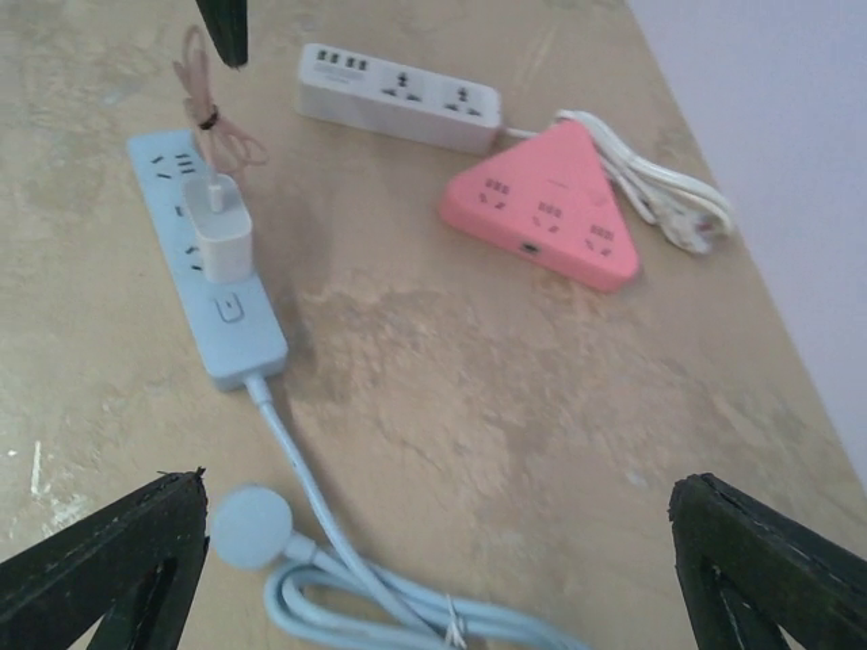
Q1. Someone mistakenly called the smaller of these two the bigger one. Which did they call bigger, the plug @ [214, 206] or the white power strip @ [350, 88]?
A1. the plug

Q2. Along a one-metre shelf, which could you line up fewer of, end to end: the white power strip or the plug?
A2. the white power strip

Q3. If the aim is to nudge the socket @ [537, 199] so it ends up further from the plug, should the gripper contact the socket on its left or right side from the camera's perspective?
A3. left

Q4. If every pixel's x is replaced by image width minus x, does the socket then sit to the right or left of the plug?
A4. left

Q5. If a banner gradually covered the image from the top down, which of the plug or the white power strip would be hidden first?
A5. the white power strip

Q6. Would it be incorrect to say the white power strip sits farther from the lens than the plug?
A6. no

